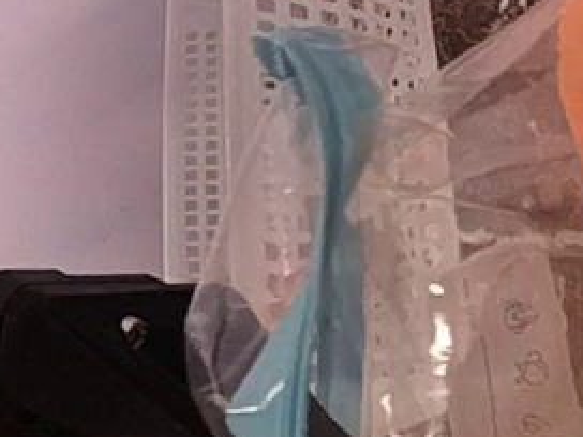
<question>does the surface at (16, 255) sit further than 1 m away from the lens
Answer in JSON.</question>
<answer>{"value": false}</answer>
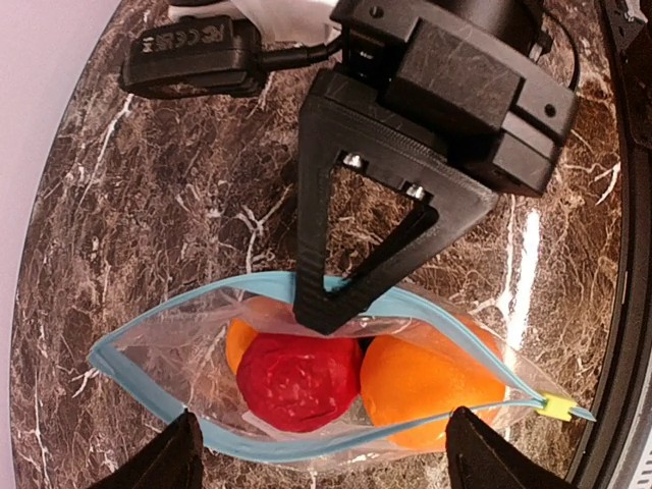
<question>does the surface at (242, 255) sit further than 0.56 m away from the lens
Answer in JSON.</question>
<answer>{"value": false}</answer>
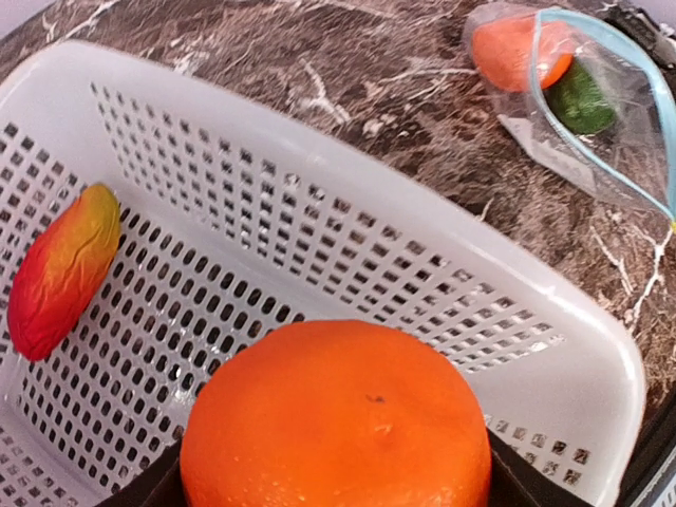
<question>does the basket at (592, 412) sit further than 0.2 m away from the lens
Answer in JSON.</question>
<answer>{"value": false}</answer>
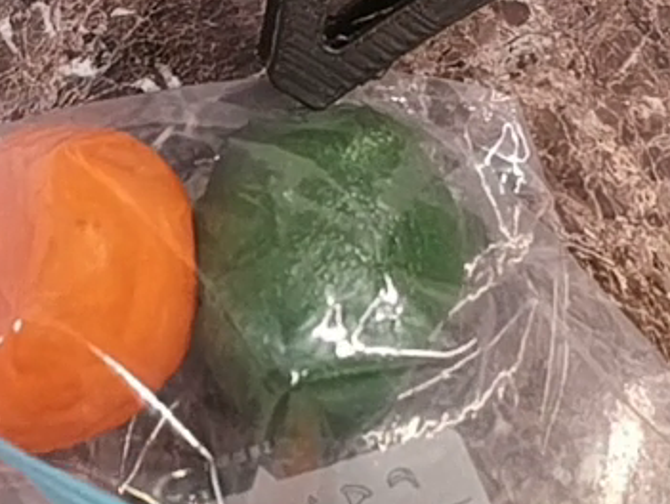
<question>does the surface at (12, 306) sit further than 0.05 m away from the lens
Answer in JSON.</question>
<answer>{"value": true}</answer>
